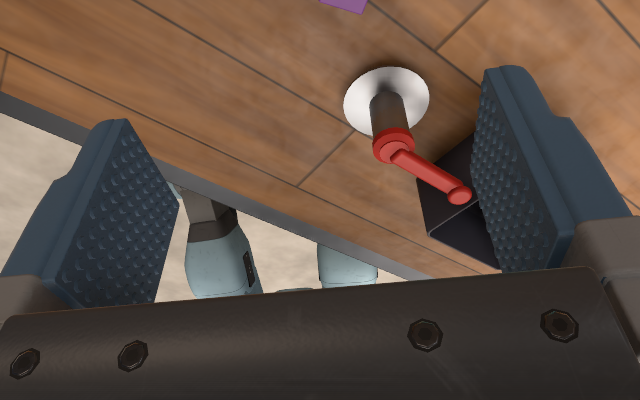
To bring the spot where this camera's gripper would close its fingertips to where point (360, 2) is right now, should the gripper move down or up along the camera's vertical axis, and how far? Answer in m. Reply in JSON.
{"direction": "up", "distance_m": 0.142}

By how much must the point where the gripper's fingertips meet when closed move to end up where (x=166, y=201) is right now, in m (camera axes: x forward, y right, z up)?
(0.008, -0.045, -0.016)

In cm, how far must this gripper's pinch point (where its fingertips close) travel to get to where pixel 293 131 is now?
37.9

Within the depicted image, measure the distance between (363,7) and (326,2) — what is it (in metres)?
0.030

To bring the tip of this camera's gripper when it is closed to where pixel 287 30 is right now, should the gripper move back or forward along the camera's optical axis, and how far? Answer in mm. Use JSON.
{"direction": "forward", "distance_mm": 280}

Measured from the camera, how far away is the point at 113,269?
0.350ft

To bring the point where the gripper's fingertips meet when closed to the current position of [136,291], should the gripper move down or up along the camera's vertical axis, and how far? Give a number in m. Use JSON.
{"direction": "down", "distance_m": 0.040}

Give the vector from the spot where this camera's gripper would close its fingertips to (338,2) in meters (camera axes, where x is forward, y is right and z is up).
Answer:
(0.222, 0.018, 0.142)

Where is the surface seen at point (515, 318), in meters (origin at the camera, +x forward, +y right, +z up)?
(0.061, 0.027, -0.016)

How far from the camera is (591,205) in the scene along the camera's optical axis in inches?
3.08

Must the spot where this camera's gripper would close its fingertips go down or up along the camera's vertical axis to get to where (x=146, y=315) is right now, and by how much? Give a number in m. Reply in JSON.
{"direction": "down", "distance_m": 0.034}

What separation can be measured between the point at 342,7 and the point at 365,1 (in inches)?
0.74

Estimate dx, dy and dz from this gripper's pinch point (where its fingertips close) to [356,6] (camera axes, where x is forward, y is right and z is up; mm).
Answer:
(225, 32, 139)

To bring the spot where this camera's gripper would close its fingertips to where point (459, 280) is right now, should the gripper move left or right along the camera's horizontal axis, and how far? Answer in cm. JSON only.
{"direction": "right", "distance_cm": 2.4}

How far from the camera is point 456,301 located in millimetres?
64

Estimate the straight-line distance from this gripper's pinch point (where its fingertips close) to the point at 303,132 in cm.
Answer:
37.9

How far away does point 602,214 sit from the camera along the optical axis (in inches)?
3.02

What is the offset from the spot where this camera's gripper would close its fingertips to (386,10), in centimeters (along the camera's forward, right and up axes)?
(26.6, 6.3, 15.4)

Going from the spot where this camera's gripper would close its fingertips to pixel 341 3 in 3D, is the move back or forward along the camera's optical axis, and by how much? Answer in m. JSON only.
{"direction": "forward", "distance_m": 0.223}
